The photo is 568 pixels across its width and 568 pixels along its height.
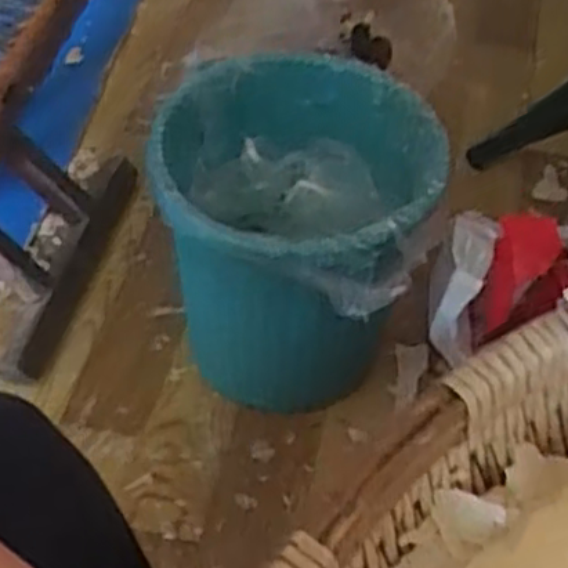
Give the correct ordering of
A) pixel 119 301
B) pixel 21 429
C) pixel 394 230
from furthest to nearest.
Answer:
pixel 119 301, pixel 394 230, pixel 21 429

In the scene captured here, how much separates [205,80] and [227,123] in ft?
0.15

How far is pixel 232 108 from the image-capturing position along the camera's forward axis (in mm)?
866

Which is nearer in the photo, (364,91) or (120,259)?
(364,91)

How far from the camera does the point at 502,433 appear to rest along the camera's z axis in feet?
1.51

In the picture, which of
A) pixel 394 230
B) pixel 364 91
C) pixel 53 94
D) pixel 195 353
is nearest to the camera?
pixel 394 230

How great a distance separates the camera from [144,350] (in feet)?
3.26

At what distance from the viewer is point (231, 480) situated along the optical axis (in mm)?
901

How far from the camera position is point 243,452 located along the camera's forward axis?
3.028 feet

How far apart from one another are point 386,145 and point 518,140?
0.35 m

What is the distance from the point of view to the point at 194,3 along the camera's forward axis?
1371 millimetres

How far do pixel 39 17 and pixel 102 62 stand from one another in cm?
51.0

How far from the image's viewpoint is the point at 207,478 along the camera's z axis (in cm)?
90.4

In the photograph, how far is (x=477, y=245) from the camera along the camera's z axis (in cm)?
81.1

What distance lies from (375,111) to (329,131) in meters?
0.05

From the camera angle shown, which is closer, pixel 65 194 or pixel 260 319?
pixel 260 319

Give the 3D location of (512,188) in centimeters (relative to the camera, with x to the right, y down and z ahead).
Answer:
(28.8, -12.0, 116.2)

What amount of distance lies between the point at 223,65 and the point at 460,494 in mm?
535

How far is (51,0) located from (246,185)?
262 millimetres

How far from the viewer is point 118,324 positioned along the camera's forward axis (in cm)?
104.3

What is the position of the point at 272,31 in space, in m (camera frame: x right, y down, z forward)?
(-0.015, -0.335, 1.217)

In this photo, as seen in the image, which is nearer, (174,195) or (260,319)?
(174,195)

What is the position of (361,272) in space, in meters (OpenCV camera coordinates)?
(0.061, -0.008, 0.714)
